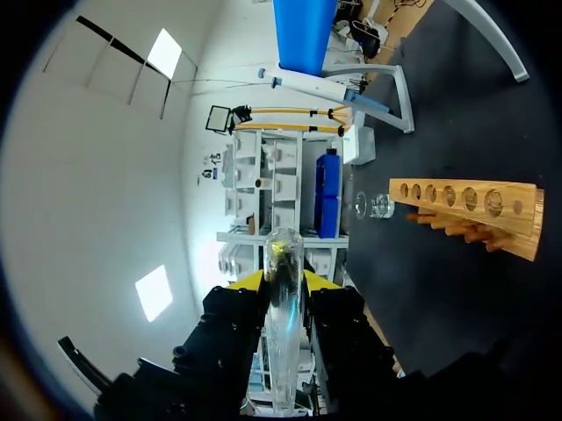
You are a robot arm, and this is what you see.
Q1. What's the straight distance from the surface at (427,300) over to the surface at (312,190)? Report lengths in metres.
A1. 2.20 meters

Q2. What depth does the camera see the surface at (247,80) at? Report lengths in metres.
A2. 2.22 meters

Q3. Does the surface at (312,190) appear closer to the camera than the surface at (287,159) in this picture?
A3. No

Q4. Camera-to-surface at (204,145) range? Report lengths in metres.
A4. 2.36 meters

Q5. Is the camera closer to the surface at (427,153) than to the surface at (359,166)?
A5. Yes

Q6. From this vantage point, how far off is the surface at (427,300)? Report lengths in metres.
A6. 0.22 meters

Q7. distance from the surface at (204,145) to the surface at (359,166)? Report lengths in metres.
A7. 2.35 meters

